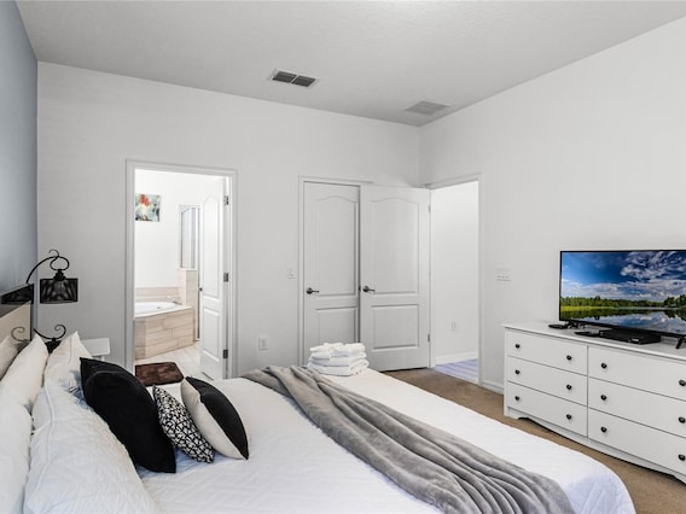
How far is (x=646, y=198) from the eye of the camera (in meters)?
3.15

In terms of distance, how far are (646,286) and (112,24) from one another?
3807 mm

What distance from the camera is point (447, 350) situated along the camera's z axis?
18.7 ft

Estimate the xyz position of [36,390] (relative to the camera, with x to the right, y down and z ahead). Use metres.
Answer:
(-1.09, 0.48, 1.74)

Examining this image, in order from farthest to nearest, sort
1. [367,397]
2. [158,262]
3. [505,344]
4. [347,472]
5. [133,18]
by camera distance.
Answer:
1. [158,262]
2. [505,344]
3. [133,18]
4. [367,397]
5. [347,472]

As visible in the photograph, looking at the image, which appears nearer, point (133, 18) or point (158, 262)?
point (133, 18)

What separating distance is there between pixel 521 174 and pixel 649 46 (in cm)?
131

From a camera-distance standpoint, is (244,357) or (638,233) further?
(244,357)

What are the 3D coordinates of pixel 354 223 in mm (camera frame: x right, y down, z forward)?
(125, -354, 5108)

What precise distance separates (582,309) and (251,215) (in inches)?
116

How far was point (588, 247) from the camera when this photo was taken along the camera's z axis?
3536mm

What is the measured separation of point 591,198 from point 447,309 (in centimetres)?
251

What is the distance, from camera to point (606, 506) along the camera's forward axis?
1.65 m

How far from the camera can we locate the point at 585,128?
3578 millimetres

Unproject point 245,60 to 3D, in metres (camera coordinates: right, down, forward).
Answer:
(-0.75, -1.51, 3.72)

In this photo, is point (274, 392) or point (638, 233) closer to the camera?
point (274, 392)

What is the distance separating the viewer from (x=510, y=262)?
423 cm

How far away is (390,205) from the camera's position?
5.12m

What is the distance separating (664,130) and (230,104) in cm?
351

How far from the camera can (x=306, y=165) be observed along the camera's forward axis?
486 centimetres

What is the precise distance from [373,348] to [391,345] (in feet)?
0.72

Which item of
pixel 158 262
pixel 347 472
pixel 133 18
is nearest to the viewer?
pixel 347 472

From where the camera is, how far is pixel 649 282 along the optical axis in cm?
290
